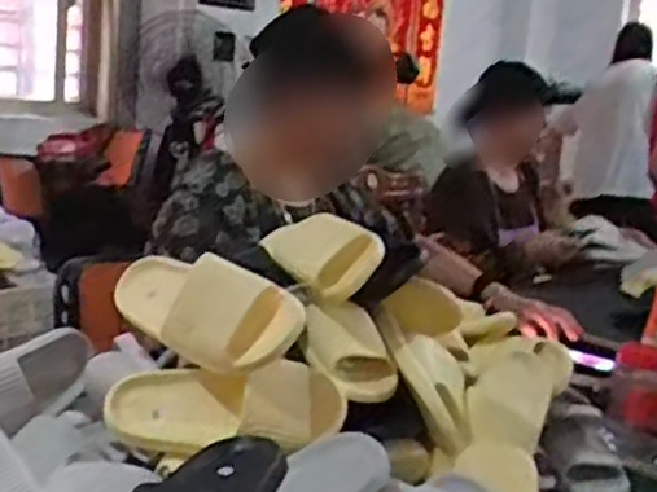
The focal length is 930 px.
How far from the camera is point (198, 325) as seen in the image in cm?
95.1

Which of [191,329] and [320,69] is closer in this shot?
[191,329]

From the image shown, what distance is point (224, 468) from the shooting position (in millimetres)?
835

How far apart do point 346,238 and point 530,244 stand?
1.90 metres

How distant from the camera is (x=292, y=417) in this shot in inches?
39.71

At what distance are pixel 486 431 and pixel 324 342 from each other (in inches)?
9.67

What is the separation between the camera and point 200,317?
95.7cm

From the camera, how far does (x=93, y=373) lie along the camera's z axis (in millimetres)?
1123

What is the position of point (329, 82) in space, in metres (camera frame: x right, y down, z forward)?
(0.002, -0.317, 1.793)

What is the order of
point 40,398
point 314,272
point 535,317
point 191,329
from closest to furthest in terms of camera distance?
1. point 191,329
2. point 314,272
3. point 40,398
4. point 535,317

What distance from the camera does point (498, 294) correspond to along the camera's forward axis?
2111 millimetres

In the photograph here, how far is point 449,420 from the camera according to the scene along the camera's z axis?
1056 mm

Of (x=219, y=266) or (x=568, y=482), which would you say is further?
(x=568, y=482)

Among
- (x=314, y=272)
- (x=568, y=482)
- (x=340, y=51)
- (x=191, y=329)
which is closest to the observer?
(x=191, y=329)

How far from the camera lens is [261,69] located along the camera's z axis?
1692 millimetres

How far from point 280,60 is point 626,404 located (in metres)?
0.93

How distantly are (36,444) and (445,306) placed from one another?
1.882 ft

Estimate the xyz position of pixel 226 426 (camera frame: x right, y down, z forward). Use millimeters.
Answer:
(-108, 190, 973)

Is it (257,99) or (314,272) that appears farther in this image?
(257,99)

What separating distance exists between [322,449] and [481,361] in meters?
0.36

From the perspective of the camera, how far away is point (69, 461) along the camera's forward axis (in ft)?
3.06

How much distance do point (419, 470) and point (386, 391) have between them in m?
0.11

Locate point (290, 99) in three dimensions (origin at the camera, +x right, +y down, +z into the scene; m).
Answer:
(-0.072, -0.280, 1.762)
